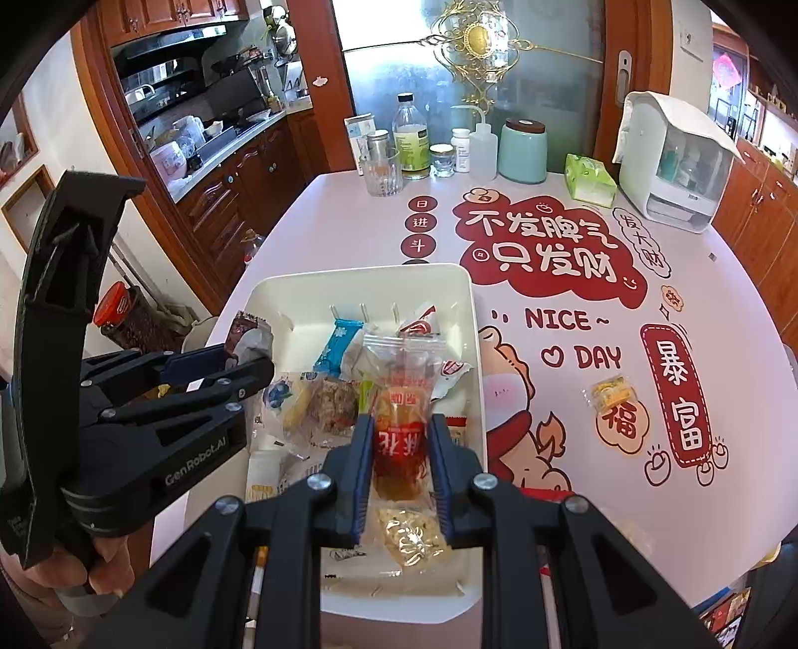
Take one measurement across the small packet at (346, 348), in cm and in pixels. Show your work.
True span ≈ 3.9 cm
Edges: (327, 342), (359, 353)
Apparent span = sqrt((359 - 327)^2 + (353 - 342)^2) = 34 px
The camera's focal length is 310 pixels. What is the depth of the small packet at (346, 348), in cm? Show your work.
Distance from the camera = focal length * true span / apparent span = 310 * 3.9 / 34 = 35.6 cm
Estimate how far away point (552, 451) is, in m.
0.263
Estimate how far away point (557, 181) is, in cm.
55.8
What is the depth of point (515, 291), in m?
0.382
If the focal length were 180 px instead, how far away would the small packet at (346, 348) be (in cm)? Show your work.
Distance from the camera = focal length * true span / apparent span = 180 * 3.9 / 34 = 20.6 cm
